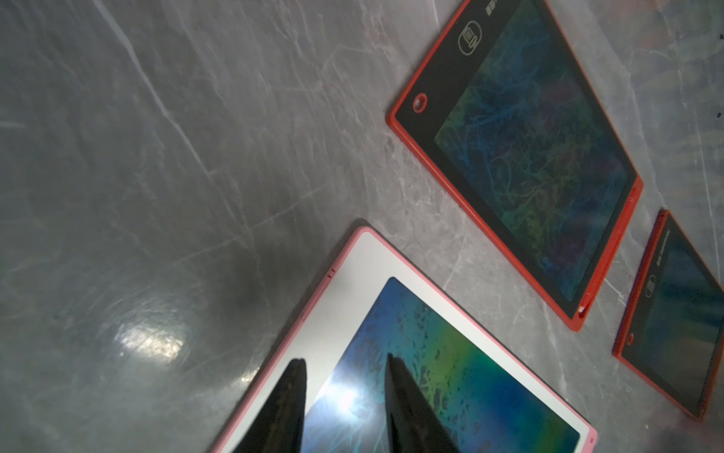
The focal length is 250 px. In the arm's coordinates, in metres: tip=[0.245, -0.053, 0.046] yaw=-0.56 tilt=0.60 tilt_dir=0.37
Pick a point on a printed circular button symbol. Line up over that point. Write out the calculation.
Printed circular button symbol: at (421, 99)
Going straight down, the gripper lands at: (328, 332)
Offset right in the image ≈ 0.053 m
Offset up in the image ≈ 0.116 m
Image right, in the arm's axes = (cos(yaw), sin(yaw)) = (cos(-0.56), sin(-0.56)) = (0.847, -0.531)
Image up, in the arm's axes = (-sin(yaw), cos(yaw)) = (0.531, 0.847)
Move = offset right * image right + offset up * image up = 0.053 * (0.847, -0.531) + 0.116 * (0.531, 0.847) = (0.106, 0.070) m
Goal = tip + move = (0.245, -0.053) + (0.106, 0.070) = (0.351, 0.017) m
Length of the move = sqrt(0.106^2 + 0.070^2) = 0.127 m
Lined up before moving (within 0.02 m)? 0.127 >= 0.02, so no
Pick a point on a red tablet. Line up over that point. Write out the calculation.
Red tablet: at (499, 117)
Going straight down, the gripper lands at: (328, 332)
Offset right in the image ≈ 0.113 m
Offset up in the image ≈ 0.116 m
Image right, in the arm's axes = (cos(yaw), sin(yaw)) = (cos(-0.56), sin(-0.56)) = (0.847, -0.531)
Image up, in the arm's axes = (-sin(yaw), cos(yaw)) = (0.531, 0.847)
Move = offset right * image right + offset up * image up = 0.113 * (0.847, -0.531) + 0.116 * (0.531, 0.847) = (0.157, 0.038) m
Goal = tip + move = (0.245, -0.053) + (0.157, 0.038) = (0.402, -0.015) m
Length of the move = sqrt(0.157^2 + 0.038^2) = 0.162 m
Lined up before moving (within 0.02 m)? 0.162 >= 0.02, so no
